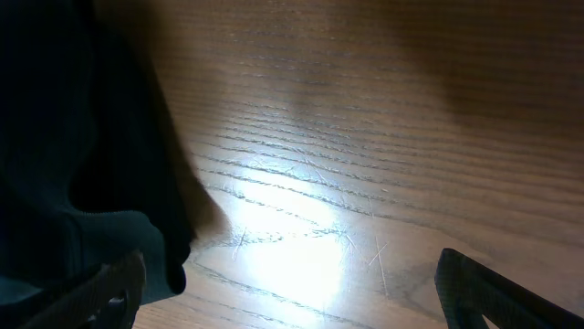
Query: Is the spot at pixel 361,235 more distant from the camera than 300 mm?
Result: No.
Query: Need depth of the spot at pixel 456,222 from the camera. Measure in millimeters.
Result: Roughly 158 mm.
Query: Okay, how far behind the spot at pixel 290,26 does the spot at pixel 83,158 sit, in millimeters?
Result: Roughly 23 mm.
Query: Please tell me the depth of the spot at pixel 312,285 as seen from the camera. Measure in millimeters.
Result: Roughly 189 mm.
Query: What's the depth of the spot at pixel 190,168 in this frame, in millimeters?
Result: Roughly 185 mm.
